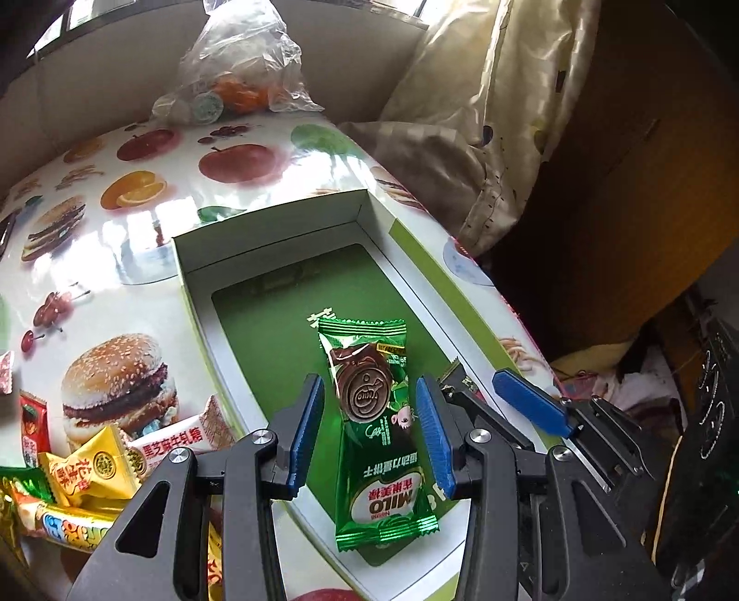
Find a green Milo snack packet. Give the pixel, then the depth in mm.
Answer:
(377, 430), 131 mm

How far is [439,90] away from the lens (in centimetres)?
46.7

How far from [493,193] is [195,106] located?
21.43 inches

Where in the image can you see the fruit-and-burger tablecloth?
(116,287)

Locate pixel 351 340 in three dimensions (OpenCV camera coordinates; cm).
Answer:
(-0.9, 1.6, 15.7)

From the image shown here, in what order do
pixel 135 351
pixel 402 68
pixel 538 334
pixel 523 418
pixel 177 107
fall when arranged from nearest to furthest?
pixel 135 351, pixel 523 418, pixel 177 107, pixel 402 68, pixel 538 334

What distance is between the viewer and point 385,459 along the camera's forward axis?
12.6cm

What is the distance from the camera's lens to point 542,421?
12.8 cm

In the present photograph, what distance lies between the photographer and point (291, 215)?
0.182m

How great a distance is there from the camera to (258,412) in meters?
0.135

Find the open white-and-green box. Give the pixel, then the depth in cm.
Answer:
[273,231], 18.3 cm

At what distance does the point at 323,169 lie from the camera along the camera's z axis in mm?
264

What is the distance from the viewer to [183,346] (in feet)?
0.461

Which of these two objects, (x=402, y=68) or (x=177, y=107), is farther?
(x=402, y=68)

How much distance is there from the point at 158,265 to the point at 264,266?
8.2 centimetres

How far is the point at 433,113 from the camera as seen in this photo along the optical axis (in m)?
0.508

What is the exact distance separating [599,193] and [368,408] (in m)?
0.821

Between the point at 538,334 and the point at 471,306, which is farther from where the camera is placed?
the point at 538,334

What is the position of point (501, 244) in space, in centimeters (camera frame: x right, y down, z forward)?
(38.5, -19.0, 73.8)

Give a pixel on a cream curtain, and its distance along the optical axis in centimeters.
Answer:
(485,116), 39.1 centimeters

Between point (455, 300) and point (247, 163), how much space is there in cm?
23.7
